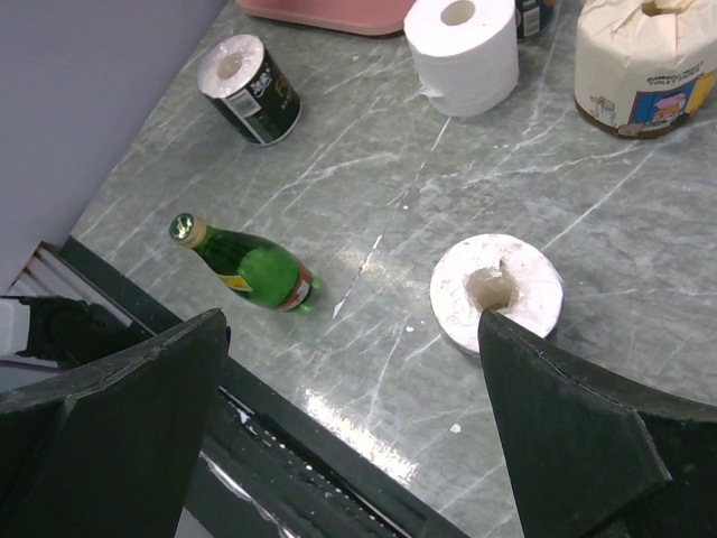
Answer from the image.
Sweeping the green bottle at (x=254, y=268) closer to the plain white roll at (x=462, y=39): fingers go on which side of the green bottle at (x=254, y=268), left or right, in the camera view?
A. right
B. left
B
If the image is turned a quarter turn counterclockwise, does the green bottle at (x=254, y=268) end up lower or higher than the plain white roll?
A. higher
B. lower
B
